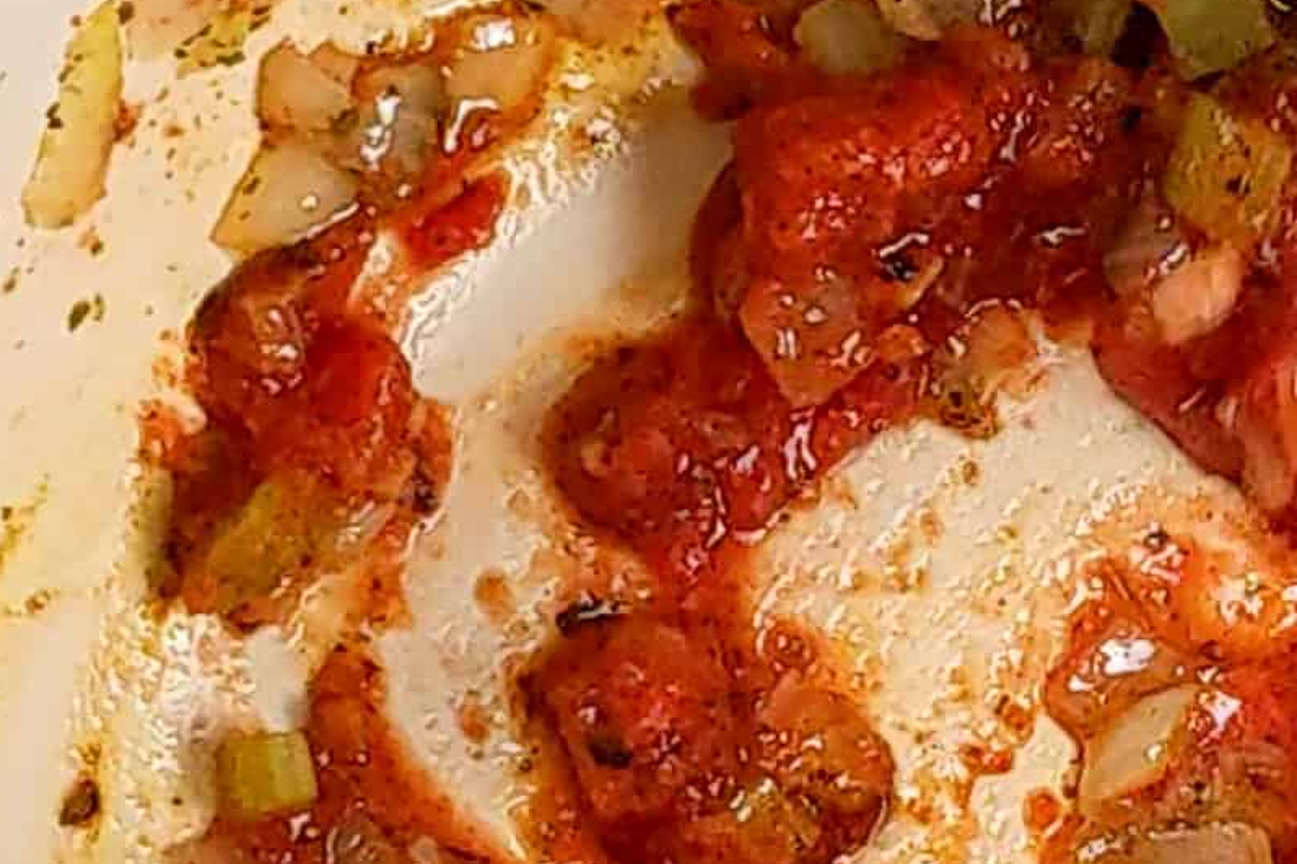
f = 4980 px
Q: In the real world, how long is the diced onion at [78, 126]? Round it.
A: ~2 centimeters
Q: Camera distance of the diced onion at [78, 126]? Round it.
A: ~47 centimeters
